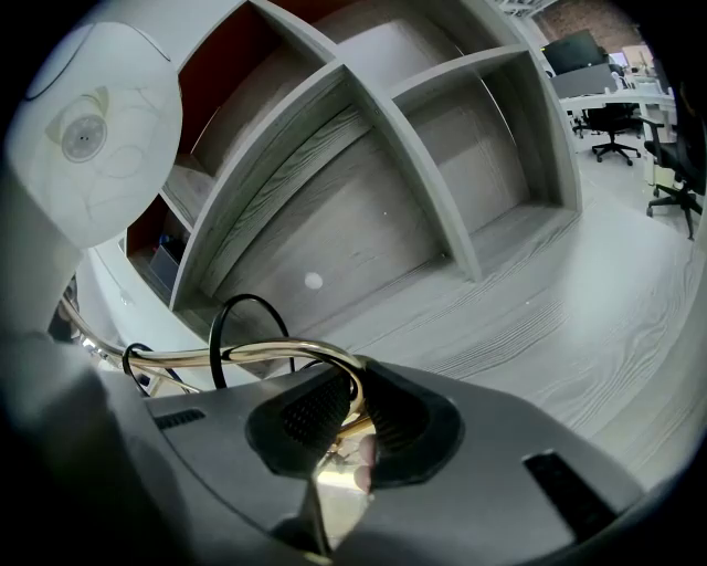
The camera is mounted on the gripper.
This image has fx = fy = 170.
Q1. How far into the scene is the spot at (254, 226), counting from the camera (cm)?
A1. The camera is 30.3 cm from the spot at (254, 226).

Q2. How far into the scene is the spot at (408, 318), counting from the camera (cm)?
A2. I'd say 26.8 cm.

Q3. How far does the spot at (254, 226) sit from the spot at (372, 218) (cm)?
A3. Just about 23.9 cm.

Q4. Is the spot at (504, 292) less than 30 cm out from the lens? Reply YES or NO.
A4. YES

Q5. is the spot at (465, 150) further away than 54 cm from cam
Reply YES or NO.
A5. NO

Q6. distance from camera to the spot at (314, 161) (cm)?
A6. Around 24.1 cm.

